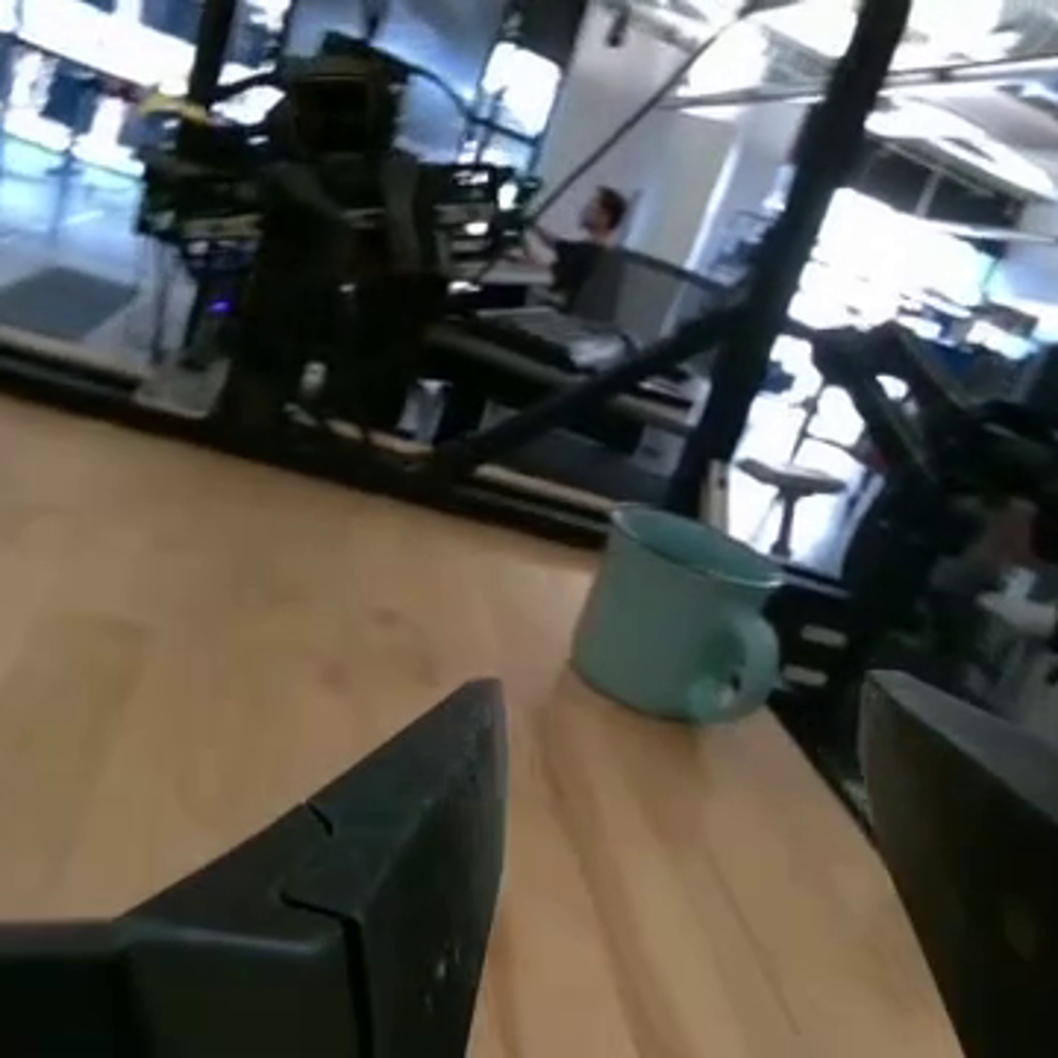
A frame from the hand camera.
> I'm wondering whether the teal mug is less wide than 20 centimetres.
Yes.
> So how far away from us is the teal mug in this picture?
Approx. 52.9 centimetres.
